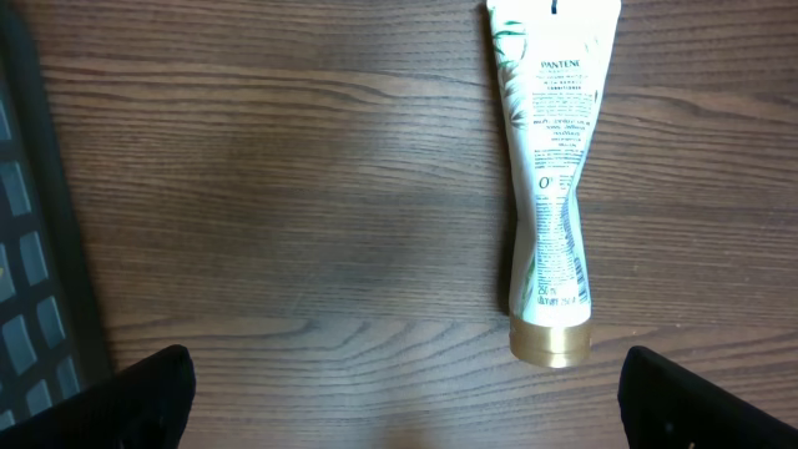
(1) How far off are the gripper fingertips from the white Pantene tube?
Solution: 20.4 cm
